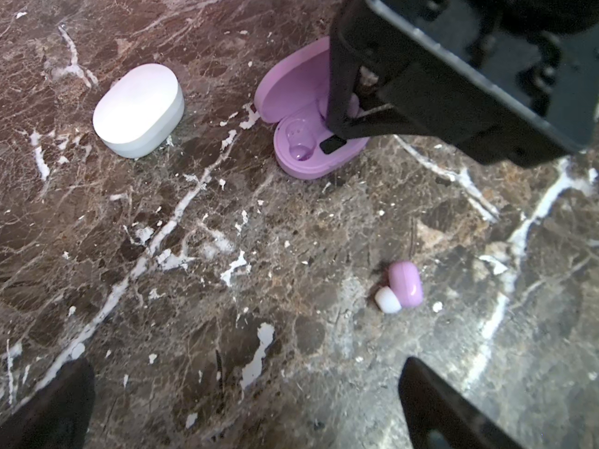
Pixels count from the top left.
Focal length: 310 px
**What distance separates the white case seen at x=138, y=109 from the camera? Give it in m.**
0.170 m

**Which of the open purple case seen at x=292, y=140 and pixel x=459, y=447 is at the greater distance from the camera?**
the open purple case seen at x=292, y=140

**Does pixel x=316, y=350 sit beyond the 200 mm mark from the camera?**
nope

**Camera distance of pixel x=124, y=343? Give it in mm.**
160 mm

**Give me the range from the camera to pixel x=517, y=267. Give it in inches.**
7.6 in

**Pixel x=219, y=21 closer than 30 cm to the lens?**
yep

